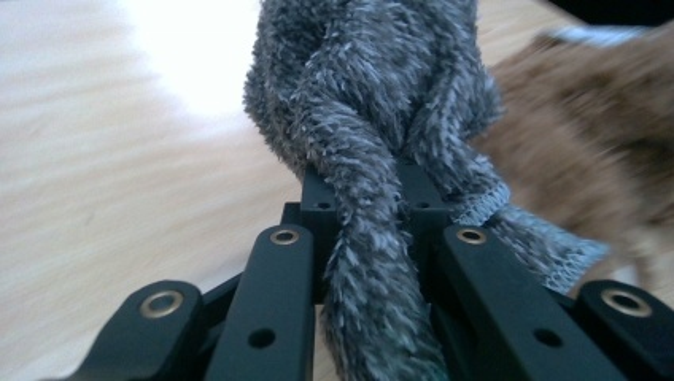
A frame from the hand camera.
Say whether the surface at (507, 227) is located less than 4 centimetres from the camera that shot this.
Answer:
no
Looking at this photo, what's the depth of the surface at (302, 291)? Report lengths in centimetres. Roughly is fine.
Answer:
6
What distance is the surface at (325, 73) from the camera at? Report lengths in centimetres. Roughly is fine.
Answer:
10
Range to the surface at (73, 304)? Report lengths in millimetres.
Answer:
178
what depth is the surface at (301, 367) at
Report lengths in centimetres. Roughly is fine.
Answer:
5
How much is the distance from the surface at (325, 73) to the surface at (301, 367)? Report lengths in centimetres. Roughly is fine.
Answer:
8
